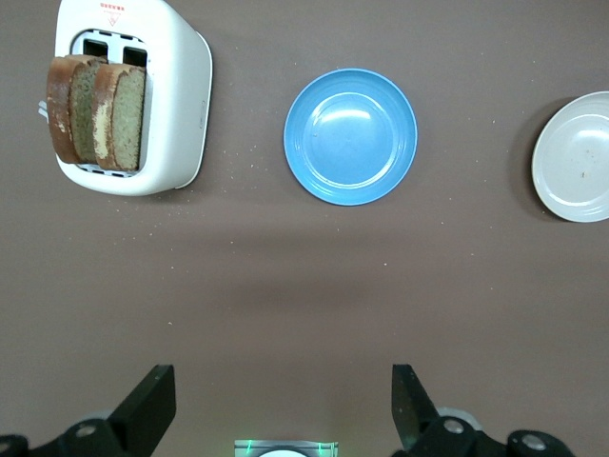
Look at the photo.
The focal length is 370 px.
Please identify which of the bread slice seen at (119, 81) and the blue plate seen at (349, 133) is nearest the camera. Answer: bread slice
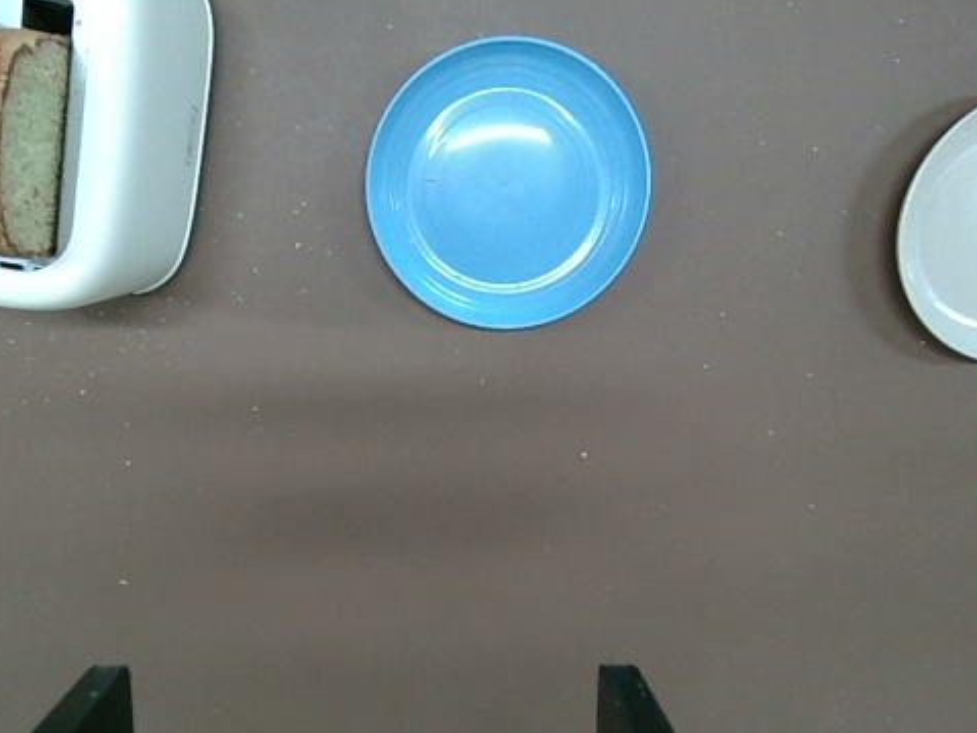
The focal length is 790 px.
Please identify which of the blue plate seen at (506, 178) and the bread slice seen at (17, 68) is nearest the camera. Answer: bread slice
